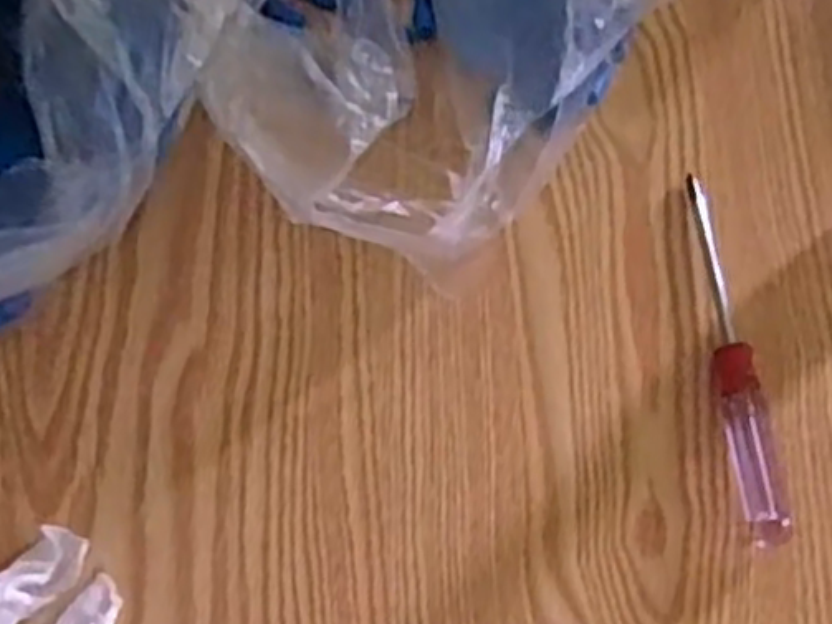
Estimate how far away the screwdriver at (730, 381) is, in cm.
42.2
